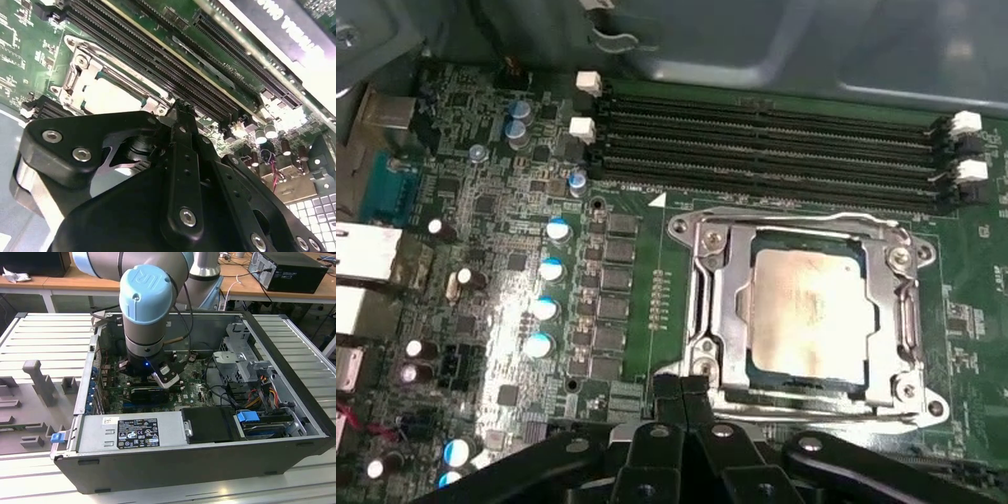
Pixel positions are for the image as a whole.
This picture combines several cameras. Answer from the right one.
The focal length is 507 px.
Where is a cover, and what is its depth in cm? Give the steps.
Position in the image: (709, 320)
Endpoints: (802, 422), (811, 215)
Span in pixels = sqrt((811 - 802)**2 + (422 - 215)**2) = 207 px
True span ~ 7.4 cm
Distance = focal length * true span / span in pixels = 507 * 7.4 / 207 = 18.1 cm
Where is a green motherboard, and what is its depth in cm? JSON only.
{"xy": [500, 275], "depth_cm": 18.5}
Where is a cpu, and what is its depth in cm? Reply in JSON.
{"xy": [807, 303], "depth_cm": 17.7}
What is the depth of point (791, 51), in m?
0.19
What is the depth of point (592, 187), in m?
0.20
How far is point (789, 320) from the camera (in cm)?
17.5
